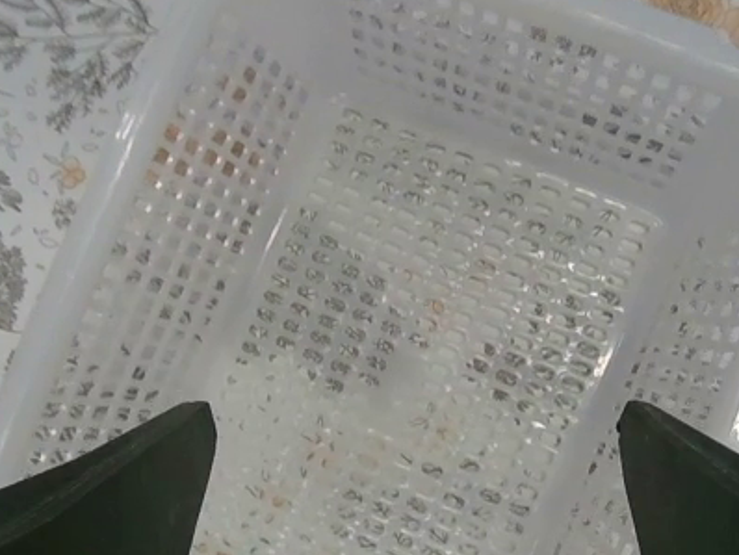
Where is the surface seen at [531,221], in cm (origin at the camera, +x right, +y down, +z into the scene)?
(8.4, -2.8, 37.2)

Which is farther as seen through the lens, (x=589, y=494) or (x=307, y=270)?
(x=307, y=270)

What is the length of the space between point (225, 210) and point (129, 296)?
68 mm

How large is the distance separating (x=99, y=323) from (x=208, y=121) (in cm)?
9.9

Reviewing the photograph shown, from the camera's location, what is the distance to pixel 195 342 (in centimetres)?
37.7

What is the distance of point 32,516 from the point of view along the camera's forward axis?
0.289 feet

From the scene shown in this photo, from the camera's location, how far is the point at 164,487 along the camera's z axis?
0.406 feet

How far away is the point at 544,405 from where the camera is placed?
1.168 ft

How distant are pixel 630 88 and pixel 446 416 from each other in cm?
17.7

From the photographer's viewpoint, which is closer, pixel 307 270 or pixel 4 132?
pixel 307 270

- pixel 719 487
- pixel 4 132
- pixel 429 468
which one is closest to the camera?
pixel 719 487

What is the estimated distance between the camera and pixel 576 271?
14.33 inches

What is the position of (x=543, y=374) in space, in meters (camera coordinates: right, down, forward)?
(0.088, 0.049, 0.360)

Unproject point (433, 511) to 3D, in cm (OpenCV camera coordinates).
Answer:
(3.2, 11.8, 35.8)

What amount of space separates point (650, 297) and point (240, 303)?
0.692ft

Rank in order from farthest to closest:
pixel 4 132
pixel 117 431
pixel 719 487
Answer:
pixel 4 132, pixel 117 431, pixel 719 487

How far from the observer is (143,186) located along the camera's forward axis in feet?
1.003

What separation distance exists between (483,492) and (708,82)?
21.3 cm

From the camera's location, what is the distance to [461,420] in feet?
1.192

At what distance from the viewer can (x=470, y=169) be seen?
381 millimetres

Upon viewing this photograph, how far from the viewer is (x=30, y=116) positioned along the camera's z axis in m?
0.429

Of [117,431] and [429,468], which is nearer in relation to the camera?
[117,431]

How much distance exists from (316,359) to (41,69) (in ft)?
0.750
